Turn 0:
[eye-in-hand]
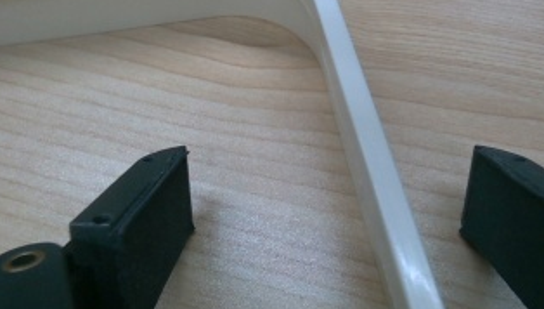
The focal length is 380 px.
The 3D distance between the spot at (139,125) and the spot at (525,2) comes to 15 cm.
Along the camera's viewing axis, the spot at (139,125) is 12 cm out.
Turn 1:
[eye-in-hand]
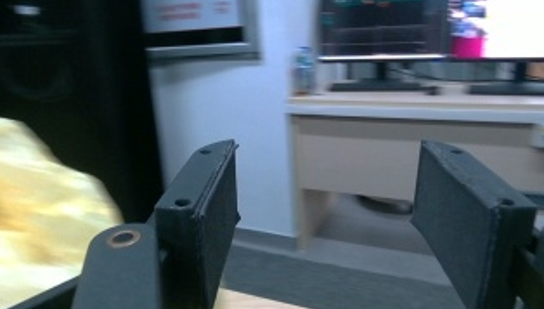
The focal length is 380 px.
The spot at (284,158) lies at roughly 165 cm from the camera.
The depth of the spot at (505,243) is 7 cm.
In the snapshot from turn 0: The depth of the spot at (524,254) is 7 cm.
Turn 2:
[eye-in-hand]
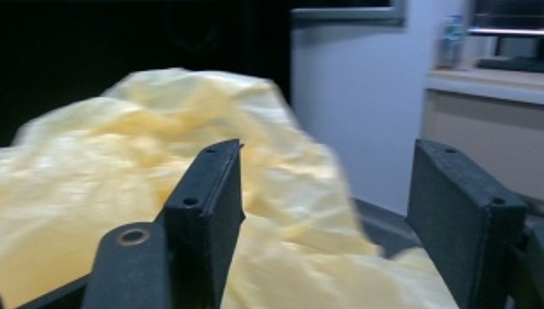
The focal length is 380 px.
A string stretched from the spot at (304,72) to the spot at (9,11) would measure 116 cm.
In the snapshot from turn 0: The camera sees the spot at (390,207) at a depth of 7 cm.
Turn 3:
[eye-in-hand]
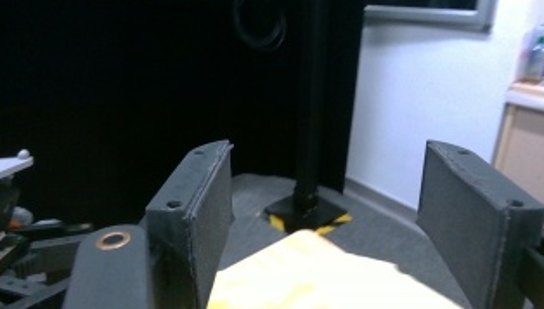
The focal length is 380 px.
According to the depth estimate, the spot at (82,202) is 132 cm from the camera.
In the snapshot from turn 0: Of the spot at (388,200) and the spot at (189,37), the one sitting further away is the spot at (189,37).
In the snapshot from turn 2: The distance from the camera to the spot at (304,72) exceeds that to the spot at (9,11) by 72 cm.
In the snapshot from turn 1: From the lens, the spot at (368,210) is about 208 cm away.
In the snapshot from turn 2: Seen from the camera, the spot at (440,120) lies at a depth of 145 cm.
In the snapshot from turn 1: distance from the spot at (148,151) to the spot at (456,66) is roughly 147 cm
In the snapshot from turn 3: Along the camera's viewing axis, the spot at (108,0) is 113 cm out.
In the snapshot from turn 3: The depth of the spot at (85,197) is 132 cm.
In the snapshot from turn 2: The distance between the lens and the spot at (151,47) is 145 cm.
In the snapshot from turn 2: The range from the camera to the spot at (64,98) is 129 cm.
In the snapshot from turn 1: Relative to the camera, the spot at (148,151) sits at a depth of 164 cm.
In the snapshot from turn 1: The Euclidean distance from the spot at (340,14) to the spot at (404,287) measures 124 cm.
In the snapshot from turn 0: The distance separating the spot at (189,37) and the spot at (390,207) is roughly 10 cm.
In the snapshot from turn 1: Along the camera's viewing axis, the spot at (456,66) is 174 cm out.
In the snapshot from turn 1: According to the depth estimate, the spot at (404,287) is 146 cm from the camera.
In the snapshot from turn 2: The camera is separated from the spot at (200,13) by 155 cm.
